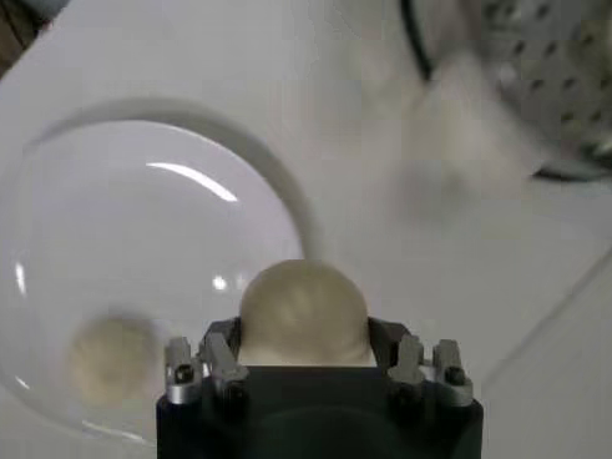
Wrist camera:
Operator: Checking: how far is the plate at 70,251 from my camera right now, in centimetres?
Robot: Around 38cm.
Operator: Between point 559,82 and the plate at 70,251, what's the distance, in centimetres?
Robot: Around 43cm.
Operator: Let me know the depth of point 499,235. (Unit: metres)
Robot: Around 0.47m.
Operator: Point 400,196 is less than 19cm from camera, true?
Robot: No.
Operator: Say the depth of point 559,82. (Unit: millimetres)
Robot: Around 298mm.
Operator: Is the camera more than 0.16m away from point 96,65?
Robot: Yes.
